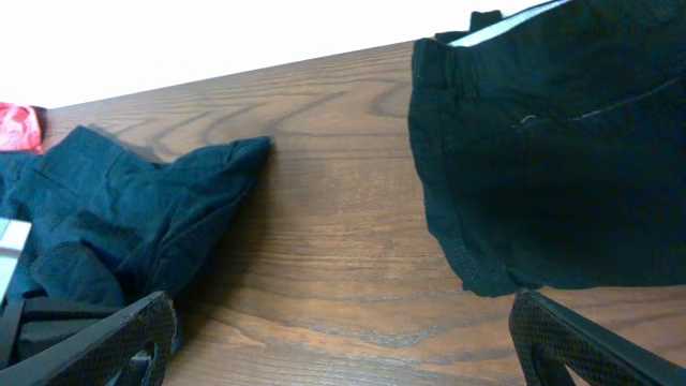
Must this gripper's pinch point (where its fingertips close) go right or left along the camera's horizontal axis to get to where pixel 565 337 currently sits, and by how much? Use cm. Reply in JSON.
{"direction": "right", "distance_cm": 4.7}

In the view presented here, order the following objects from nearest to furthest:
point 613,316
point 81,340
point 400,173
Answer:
point 81,340
point 613,316
point 400,173

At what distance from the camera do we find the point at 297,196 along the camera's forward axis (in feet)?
1.249

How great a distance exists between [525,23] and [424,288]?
242 mm

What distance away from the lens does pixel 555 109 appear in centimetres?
27.4

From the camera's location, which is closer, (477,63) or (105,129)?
(477,63)

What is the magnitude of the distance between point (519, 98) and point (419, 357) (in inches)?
8.95

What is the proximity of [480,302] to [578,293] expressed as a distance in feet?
0.229

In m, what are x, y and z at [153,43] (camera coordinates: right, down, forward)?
(-0.250, -0.198, 0.463)

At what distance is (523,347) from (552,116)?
0.243m

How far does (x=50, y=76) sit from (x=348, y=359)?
0.639 m

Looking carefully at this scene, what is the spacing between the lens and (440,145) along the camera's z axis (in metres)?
0.298

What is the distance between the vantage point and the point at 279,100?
45.0cm

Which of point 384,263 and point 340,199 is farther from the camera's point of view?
point 340,199

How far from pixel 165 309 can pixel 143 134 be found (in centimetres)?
51.0

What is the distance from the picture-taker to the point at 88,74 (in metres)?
0.544

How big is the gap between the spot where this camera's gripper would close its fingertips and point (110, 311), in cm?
21.9

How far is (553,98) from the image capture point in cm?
27.7

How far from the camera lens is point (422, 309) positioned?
0.957ft

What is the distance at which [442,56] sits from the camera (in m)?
0.308

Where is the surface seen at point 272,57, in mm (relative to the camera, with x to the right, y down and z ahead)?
(-90, -179, 465)

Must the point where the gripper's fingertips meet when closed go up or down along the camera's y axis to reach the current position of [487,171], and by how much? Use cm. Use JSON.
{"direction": "up", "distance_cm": 5.1}

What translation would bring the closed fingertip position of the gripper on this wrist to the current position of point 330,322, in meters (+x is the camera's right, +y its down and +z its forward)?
(-0.008, 0.084, 0.220)

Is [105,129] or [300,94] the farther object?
[105,129]

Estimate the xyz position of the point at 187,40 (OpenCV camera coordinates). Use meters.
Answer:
(-0.199, -0.196, 0.450)

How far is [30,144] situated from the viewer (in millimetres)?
608

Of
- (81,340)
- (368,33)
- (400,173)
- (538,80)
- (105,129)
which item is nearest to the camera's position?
(81,340)
